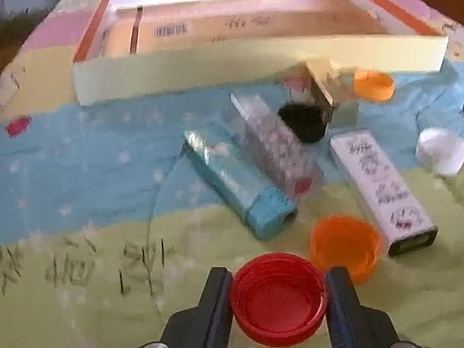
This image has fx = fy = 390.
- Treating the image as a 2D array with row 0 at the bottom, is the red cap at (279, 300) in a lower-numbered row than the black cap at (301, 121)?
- Yes
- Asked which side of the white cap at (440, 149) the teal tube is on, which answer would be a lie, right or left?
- Right
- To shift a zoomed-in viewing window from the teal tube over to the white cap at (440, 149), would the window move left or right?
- Right
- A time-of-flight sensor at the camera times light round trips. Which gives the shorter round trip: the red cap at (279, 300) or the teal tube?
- The red cap
